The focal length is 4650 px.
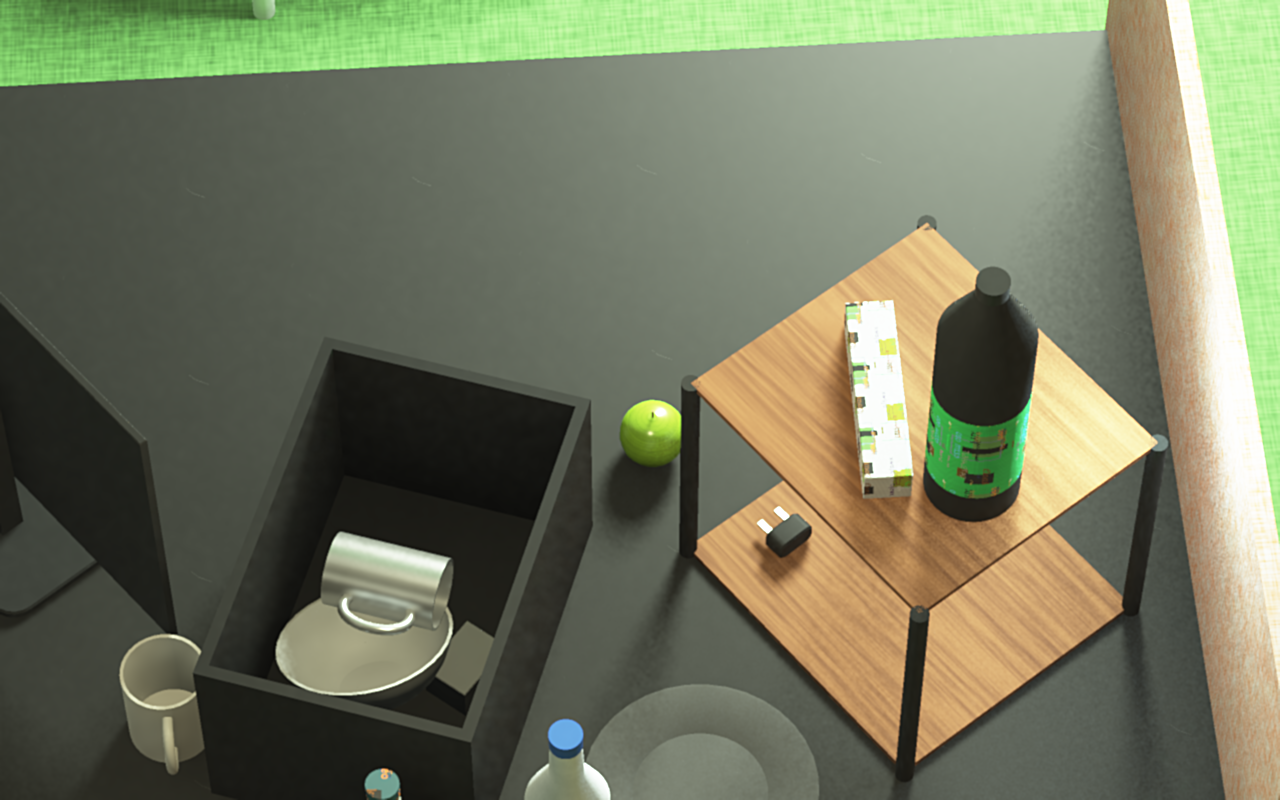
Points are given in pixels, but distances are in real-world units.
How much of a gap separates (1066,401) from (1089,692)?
0.321 metres

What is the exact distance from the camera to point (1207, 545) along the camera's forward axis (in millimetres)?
4355

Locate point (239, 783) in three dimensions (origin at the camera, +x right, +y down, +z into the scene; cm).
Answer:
(-37.1, 35.5, 430.0)

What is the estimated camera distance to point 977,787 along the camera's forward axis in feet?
14.223

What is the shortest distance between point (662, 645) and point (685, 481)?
0.169 meters

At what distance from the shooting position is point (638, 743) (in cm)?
435.1

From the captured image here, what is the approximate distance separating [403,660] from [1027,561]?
23.97 inches

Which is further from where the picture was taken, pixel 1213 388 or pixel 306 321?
pixel 306 321

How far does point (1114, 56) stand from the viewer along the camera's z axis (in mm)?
4793

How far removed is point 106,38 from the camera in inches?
232.11

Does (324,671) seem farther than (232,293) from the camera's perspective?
No

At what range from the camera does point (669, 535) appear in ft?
14.732

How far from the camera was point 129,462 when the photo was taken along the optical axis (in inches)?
161.74

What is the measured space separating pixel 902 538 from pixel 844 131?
73.4cm

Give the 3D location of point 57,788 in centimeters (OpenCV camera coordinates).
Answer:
(-54.3, 36.2, 433.4)

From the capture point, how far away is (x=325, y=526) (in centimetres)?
449.2

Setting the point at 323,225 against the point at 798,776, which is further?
the point at 323,225

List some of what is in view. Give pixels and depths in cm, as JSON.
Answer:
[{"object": "bowl", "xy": [360, 657], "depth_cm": 438.8}, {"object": "charger", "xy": [786, 533], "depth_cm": 445.6}]
